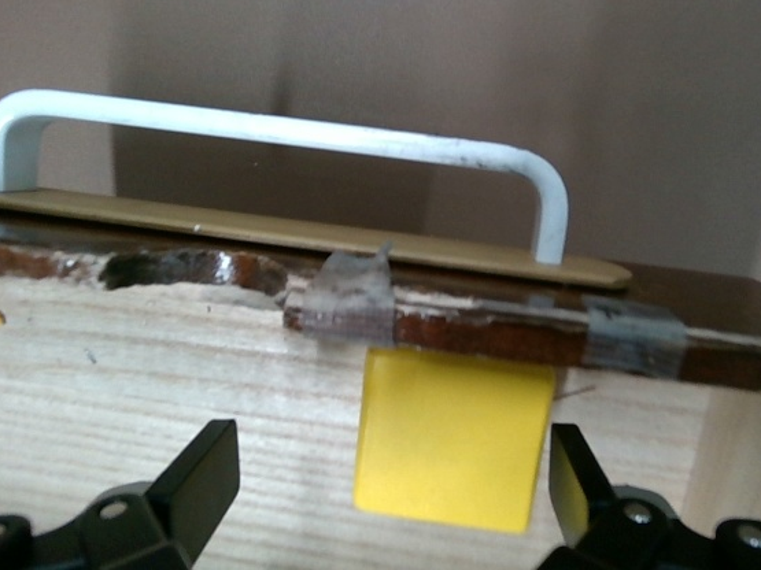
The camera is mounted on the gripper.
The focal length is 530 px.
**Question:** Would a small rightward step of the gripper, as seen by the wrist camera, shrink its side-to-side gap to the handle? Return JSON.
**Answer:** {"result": "no"}

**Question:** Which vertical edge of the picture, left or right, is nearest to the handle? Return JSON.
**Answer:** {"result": "left"}

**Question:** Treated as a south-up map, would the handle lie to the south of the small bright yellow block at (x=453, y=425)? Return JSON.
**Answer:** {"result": "yes"}

